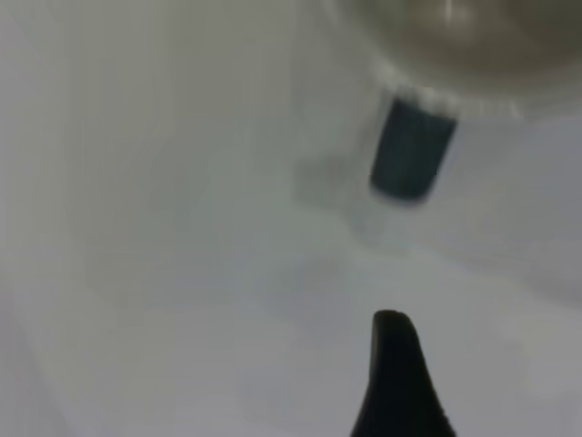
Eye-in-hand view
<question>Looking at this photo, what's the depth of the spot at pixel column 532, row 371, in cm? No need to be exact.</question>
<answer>It's 24 centimetres away.</answer>
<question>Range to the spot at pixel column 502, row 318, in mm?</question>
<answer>It's 236 millimetres away.</answer>
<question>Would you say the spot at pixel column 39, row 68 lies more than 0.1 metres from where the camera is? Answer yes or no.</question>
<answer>yes</answer>
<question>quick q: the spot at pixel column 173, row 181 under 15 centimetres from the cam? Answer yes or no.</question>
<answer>no</answer>
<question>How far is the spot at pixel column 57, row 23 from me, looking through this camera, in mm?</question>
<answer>I'd say 232 millimetres.</answer>
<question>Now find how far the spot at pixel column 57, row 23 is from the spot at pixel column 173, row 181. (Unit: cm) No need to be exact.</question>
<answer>Best guess: 8 centimetres.</answer>
